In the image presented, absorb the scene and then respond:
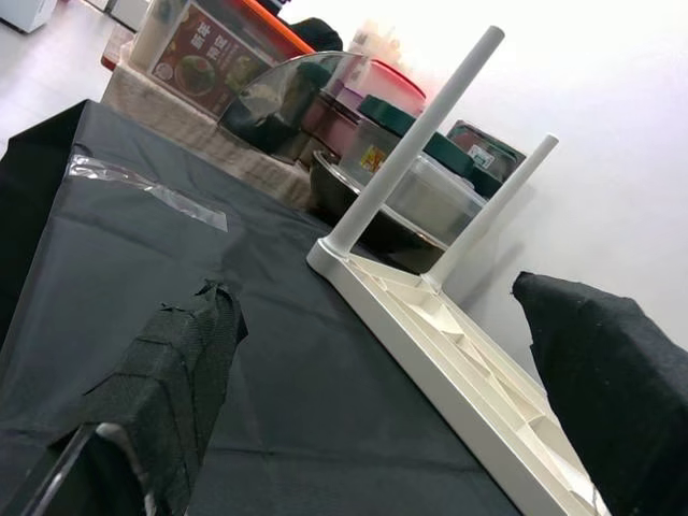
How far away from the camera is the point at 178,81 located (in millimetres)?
956

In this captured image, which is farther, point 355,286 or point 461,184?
point 461,184

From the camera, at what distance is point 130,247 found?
339 millimetres

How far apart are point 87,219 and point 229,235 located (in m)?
0.165

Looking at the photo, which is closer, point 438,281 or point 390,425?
point 390,425

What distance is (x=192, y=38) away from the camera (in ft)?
3.009

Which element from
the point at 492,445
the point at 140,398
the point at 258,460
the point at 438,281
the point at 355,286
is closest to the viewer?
the point at 140,398

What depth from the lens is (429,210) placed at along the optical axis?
36.85 inches

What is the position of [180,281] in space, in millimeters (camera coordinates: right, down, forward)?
(-135, 21, 341)

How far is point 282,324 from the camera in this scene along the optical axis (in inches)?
15.64

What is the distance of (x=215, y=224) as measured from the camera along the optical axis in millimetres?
491

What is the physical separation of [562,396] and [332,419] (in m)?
0.263

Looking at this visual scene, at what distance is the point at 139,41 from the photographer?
0.911 metres

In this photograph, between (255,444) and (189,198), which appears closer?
(255,444)

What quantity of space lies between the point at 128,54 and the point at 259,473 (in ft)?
3.209

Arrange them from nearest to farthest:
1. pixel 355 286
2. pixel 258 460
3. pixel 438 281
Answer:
pixel 258 460, pixel 355 286, pixel 438 281

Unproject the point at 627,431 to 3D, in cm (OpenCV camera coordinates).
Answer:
(4.4, 2.8, 6.9)

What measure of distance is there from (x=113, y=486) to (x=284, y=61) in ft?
3.484

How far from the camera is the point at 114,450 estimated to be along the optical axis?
56 mm

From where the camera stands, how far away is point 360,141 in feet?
3.337

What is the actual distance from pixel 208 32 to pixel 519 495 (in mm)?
985

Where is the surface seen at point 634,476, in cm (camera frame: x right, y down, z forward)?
(4.4, 3.5, 6.7)
